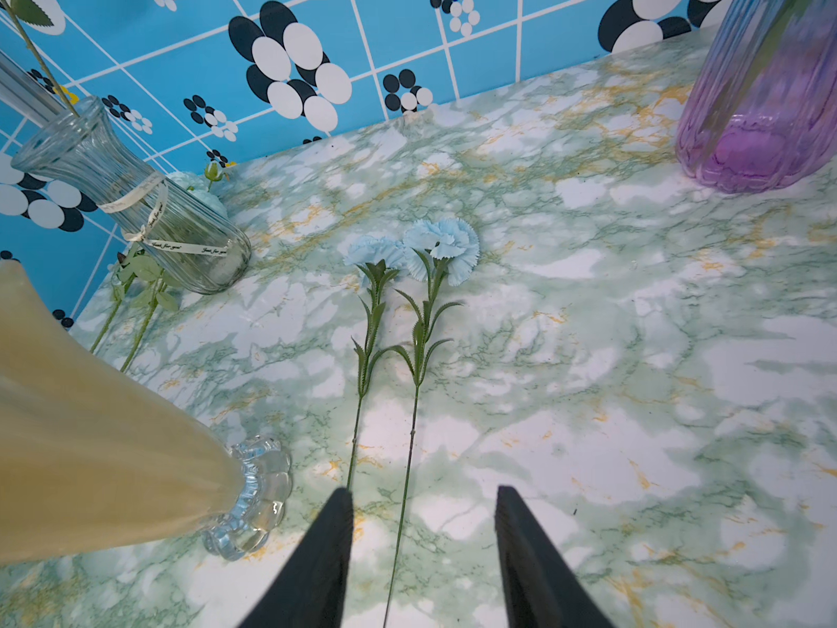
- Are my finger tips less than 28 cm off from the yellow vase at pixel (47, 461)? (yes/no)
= Yes
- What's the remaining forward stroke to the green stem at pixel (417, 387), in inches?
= 6.8
